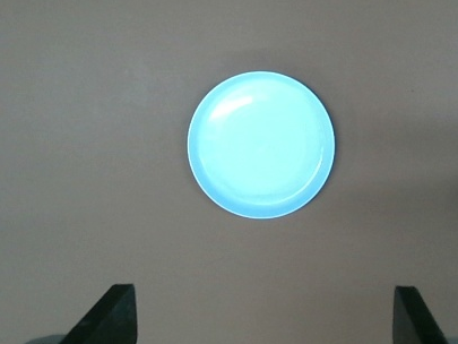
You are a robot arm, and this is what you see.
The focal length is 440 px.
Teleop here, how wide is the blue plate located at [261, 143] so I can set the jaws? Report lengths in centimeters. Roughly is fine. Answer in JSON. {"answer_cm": 18}
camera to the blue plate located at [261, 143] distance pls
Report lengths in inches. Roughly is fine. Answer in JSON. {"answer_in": 22}
